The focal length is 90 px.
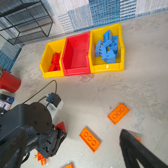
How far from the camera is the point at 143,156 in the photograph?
0.071 m

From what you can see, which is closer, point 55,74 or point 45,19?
point 55,74

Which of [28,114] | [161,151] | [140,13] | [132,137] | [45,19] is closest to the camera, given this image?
[132,137]

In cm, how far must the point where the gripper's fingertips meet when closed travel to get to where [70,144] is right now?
27.8

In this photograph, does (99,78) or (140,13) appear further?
(140,13)

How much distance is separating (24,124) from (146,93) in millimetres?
356

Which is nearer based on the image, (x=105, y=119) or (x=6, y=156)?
(x=6, y=156)

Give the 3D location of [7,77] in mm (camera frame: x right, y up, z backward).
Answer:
(-423, 33, -472)

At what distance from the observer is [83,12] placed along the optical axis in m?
0.526

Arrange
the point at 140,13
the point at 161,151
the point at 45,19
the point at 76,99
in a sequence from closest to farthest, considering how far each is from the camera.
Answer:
the point at 161,151 < the point at 76,99 < the point at 140,13 < the point at 45,19

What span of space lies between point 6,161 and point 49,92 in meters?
0.407

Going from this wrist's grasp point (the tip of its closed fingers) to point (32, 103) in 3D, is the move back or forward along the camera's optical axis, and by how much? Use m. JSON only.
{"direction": "forward", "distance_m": 0.071}

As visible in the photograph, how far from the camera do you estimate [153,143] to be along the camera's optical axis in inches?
10.91

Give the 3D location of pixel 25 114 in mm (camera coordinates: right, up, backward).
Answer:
(-94, -45, -141)

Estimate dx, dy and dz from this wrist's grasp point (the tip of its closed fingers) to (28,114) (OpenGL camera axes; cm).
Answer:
(-8.1, 0.3, -5.1)

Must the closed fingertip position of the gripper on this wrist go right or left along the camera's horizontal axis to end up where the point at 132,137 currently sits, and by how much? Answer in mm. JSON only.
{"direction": "right", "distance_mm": 51}

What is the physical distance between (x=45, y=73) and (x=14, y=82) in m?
0.228

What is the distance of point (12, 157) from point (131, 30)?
21.83 inches

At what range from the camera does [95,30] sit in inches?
16.42

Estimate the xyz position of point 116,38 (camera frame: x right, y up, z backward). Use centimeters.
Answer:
(13.0, 17.4, -40.2)

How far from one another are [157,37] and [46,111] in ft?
1.580

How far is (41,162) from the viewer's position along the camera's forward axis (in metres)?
0.309

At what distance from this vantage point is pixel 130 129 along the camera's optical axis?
0.994ft

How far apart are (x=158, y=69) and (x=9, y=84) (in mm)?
688

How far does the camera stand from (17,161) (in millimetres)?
77

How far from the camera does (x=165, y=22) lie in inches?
16.86

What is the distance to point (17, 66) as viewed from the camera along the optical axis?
63.6 cm
